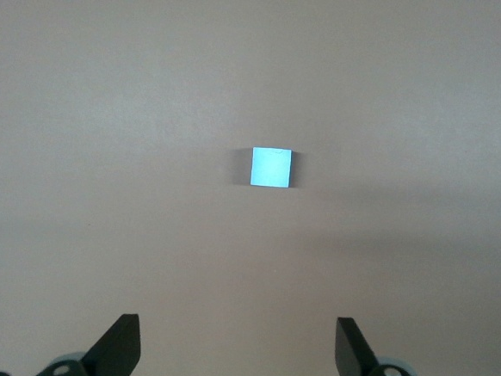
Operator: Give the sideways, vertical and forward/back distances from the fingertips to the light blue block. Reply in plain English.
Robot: 1.1 inches right, 3.6 inches up and 14.7 inches forward from the fingertips.
